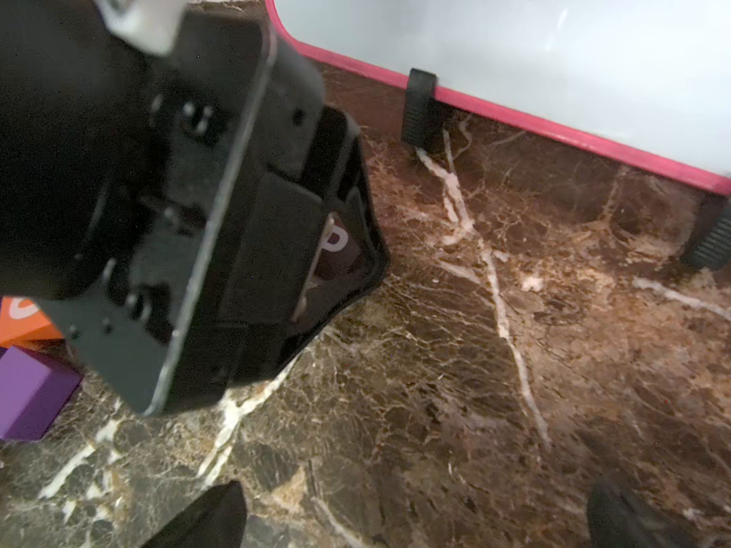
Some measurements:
Seen from the wrist camera, if the gripper carried a box over to the purple block seen at (18,399), which way would the gripper move, right or left?
Left
Taking the gripper as zero, is the purple block seen at (18,399)'s sideways error toward the camera's left or right?
Left
